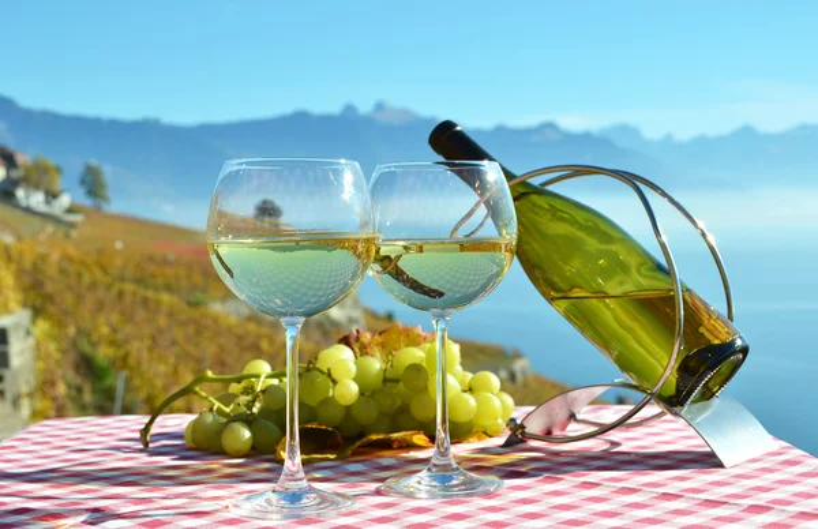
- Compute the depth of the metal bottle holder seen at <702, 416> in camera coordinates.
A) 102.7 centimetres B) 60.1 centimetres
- A)
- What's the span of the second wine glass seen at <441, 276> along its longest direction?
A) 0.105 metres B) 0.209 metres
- B)
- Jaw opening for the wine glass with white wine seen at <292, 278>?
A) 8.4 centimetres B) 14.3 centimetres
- A)
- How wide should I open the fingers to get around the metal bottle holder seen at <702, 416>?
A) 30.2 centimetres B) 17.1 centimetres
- B)
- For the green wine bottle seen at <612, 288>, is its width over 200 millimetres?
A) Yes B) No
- B)
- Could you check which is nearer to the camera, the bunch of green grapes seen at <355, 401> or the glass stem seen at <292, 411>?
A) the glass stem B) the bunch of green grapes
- A)
